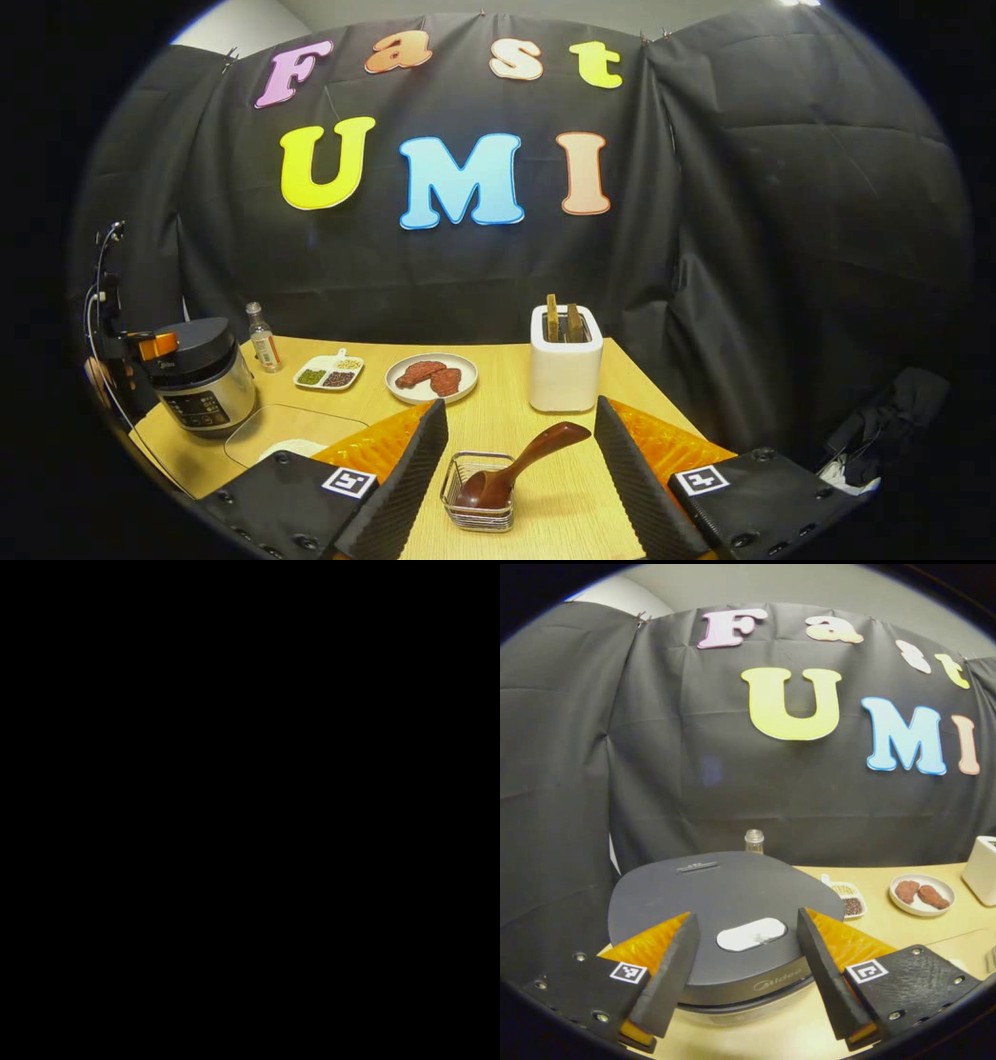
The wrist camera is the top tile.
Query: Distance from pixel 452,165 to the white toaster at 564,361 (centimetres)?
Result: They're about 72.1 cm apart.
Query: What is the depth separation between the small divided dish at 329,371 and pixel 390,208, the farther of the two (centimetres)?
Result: Pixel 390,208 is 22.8 cm farther back.
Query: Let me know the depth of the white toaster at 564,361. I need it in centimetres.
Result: 46.5 cm or so.
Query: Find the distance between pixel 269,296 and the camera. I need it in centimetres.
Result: Looks like 82.4 cm.
